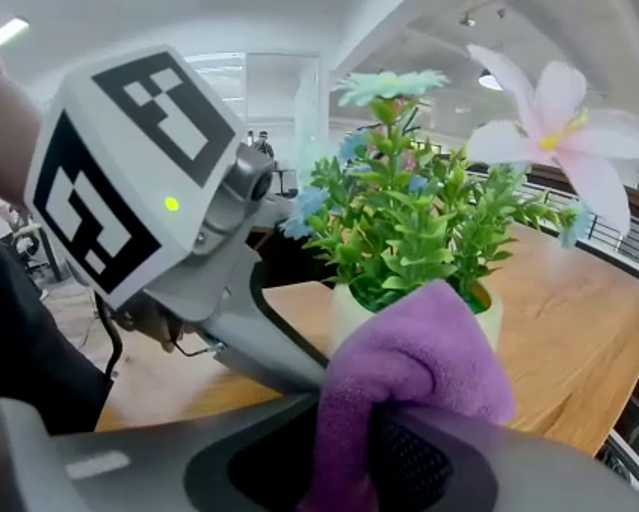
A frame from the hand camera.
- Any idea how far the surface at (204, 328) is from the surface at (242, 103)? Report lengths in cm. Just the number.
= 338.7
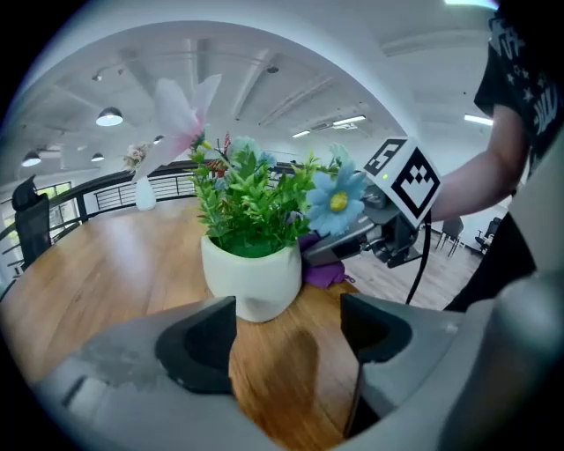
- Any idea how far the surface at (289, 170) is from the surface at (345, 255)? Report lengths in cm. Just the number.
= 105.1
